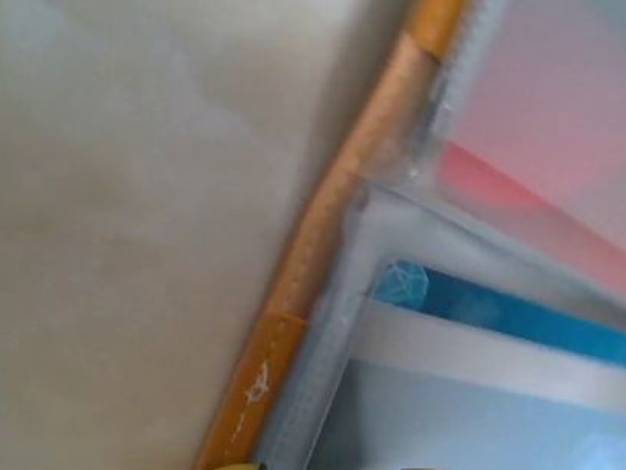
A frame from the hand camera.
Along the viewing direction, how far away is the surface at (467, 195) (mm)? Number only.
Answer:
95
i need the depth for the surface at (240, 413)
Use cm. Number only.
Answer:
9.1
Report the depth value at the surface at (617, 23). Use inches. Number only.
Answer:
4.0
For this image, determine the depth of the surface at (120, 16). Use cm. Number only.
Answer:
7.4
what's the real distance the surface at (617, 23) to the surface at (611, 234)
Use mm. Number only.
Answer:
37
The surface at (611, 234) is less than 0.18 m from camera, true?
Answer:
Yes
